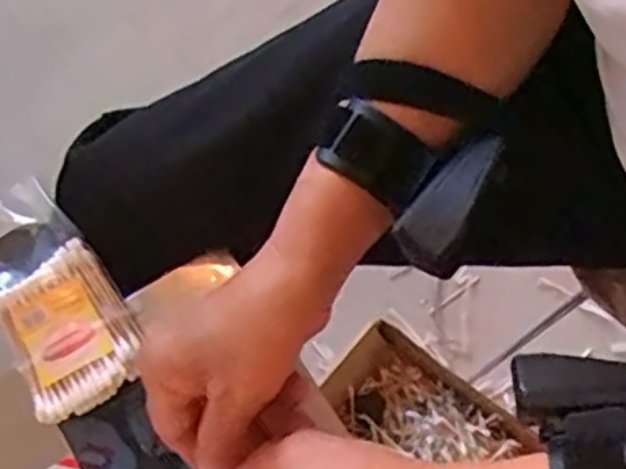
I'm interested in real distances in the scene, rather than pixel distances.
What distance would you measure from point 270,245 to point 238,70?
0.13 meters

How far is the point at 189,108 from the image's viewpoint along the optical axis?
46.7 centimetres

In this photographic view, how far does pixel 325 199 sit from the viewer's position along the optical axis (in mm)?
379

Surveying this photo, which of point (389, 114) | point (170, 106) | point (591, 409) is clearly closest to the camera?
point (591, 409)

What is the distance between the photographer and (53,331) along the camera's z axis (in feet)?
1.41

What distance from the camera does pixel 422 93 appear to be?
0.38 m

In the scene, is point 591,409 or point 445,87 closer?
point 591,409

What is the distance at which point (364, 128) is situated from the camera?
376mm

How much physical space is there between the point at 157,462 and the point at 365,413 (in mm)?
443

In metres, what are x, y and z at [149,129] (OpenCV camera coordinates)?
(-0.093, -0.060, 0.464)

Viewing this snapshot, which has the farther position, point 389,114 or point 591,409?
point 389,114

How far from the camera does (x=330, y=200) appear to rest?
37.9 cm

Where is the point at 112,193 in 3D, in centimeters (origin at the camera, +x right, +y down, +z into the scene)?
(-11.6, -2.4, 47.5)

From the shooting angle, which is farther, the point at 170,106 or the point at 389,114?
the point at 170,106

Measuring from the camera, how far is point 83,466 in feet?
1.42

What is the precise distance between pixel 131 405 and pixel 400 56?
0.23 m

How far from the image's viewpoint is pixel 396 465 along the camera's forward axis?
33.8 centimetres

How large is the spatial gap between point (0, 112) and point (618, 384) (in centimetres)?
87.8

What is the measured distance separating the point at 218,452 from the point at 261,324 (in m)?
0.06

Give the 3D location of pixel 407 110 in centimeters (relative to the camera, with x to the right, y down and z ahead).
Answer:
(4.5, -5.9, 38.0)

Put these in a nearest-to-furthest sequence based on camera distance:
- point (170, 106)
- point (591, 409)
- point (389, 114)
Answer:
point (591, 409) < point (389, 114) < point (170, 106)

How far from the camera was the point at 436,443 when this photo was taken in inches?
32.03

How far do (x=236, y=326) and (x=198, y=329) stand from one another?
22 mm
